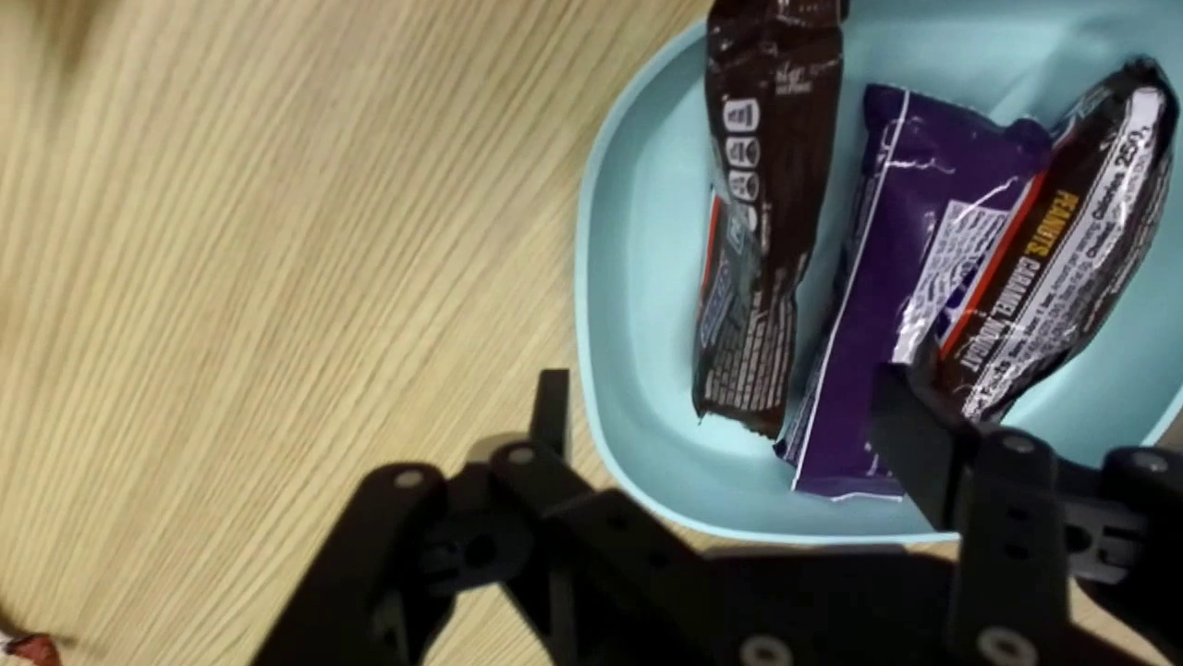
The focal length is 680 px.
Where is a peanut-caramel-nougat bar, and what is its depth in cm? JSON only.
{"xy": [1054, 250], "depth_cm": 18.6}
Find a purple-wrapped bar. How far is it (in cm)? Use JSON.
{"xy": [874, 306], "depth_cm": 20.0}
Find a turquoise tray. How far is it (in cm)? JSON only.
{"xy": [600, 277], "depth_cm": 20.9}
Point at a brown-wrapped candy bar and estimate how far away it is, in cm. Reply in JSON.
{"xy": [773, 212], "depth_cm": 17.5}
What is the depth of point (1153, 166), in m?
0.172
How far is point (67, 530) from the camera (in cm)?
31.4
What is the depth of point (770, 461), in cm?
26.2
